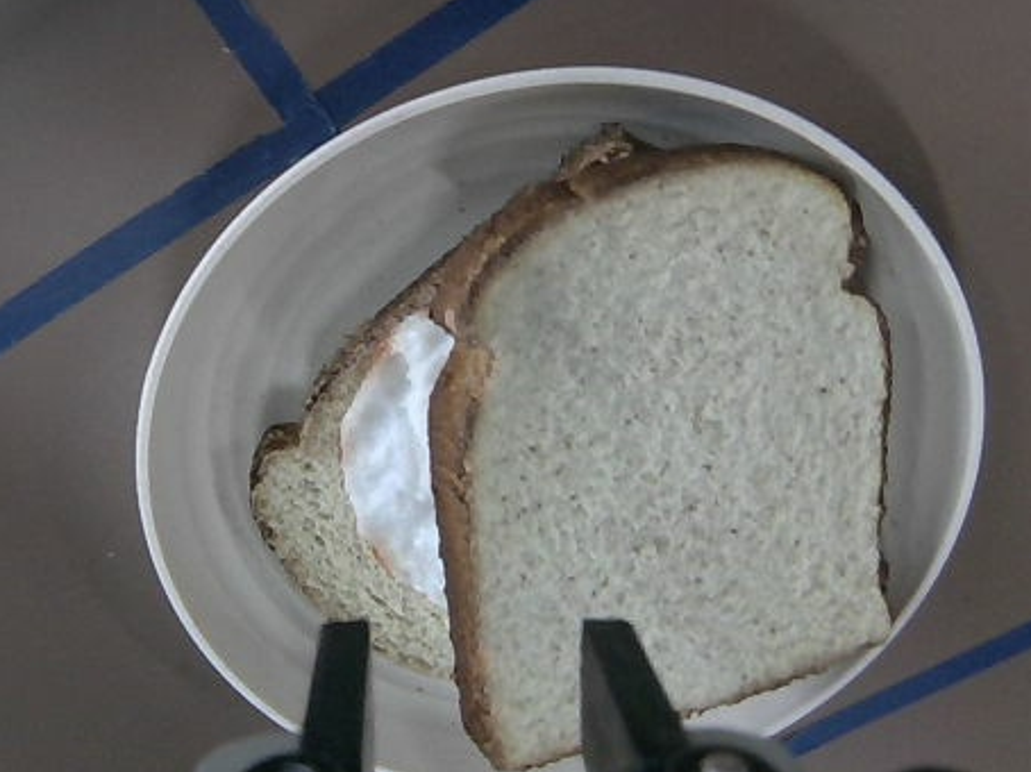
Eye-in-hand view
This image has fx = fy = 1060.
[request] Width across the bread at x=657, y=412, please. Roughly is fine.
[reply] ~15cm.
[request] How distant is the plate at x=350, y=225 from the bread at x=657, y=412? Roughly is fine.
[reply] ~8cm.
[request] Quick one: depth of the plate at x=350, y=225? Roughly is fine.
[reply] ~24cm.
